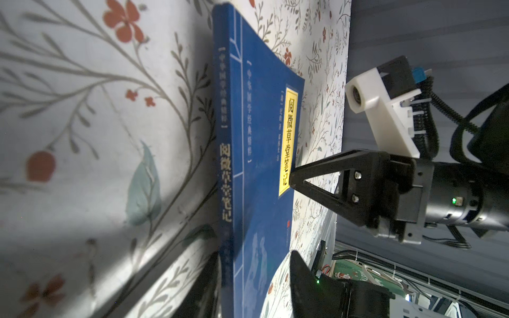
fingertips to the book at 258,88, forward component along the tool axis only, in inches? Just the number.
1.7
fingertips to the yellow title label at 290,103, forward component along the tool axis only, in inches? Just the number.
3.9
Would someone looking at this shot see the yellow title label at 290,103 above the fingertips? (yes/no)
yes
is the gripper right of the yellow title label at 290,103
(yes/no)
no
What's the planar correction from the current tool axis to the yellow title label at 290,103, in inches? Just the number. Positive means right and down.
[1.2, -2.3]
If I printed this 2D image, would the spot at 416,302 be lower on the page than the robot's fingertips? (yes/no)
yes
